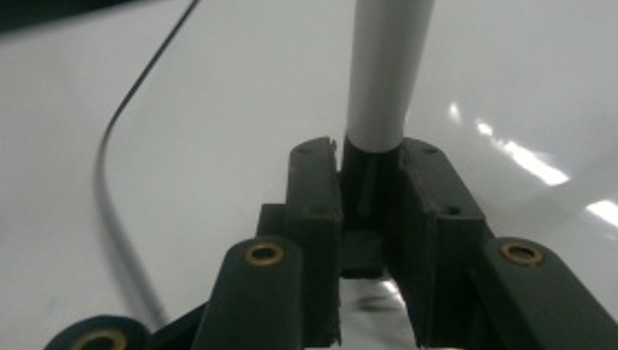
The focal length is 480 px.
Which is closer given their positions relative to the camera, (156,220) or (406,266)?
(406,266)

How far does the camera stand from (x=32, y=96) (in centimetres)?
30.2

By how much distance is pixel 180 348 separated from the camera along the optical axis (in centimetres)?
6.6

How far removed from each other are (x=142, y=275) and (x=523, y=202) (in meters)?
0.17

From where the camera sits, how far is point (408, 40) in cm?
7.2

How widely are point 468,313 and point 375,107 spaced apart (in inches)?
1.44

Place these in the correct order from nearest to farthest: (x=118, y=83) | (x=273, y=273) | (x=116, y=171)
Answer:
(x=273, y=273) < (x=116, y=171) < (x=118, y=83)

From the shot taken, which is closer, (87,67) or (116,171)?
(116,171)

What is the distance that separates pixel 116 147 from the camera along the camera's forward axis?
0.20m

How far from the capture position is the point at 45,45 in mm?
346

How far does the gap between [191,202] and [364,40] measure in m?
0.11

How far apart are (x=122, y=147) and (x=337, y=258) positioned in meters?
0.14

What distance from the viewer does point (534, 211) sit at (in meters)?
0.22

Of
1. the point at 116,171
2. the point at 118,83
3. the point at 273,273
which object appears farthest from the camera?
the point at 118,83

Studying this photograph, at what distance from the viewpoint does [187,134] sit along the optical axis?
0.17 meters

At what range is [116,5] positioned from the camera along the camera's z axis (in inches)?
15.40

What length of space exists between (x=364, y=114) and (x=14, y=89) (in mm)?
300

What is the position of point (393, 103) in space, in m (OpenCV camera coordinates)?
(0.015, -0.012, 0.082)

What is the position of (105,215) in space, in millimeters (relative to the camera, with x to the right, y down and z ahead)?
(-95, 19, 229)

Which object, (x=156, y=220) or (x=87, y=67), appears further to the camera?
(x=87, y=67)

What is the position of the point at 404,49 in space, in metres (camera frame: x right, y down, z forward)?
(0.015, -0.019, 0.073)

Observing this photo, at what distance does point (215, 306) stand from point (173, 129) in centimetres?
12.9

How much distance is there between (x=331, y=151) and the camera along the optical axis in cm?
10.4
